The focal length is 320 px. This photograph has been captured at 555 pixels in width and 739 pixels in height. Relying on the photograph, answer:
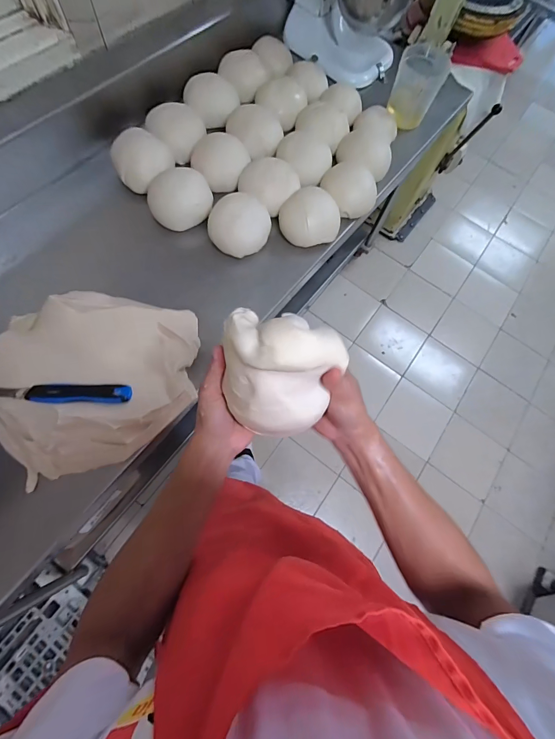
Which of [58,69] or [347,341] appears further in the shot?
[347,341]

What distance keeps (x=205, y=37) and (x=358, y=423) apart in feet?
3.846

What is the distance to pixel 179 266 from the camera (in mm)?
772

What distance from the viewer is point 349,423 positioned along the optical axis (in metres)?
0.371

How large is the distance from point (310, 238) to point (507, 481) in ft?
4.769

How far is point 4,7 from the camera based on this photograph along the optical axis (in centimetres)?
63.4

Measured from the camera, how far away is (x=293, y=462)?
145.7 centimetres

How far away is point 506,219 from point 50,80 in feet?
7.950

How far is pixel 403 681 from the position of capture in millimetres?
195

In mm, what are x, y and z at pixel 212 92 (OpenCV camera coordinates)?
(-177, -755, 879)

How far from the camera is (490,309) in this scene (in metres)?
1.802

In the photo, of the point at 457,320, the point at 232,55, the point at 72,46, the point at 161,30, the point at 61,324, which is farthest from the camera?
the point at 457,320

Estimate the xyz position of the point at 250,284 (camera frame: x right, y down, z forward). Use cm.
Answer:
(-6.4, -20.1, 76.1)

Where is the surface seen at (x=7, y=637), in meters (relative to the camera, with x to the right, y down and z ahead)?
(-0.865, 0.859, 1.035)

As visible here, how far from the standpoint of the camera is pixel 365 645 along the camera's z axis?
0.729ft

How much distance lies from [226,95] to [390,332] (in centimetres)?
121.9

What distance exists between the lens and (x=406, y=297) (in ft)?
5.845

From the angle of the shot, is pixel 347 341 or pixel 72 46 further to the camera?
pixel 347 341

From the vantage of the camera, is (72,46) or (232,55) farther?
(232,55)

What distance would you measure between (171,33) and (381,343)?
137.2 centimetres

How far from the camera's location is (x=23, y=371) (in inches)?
21.47

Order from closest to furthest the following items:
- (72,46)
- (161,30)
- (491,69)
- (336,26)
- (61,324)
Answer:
(61,324), (72,46), (161,30), (336,26), (491,69)

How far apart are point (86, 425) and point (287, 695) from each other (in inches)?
19.31
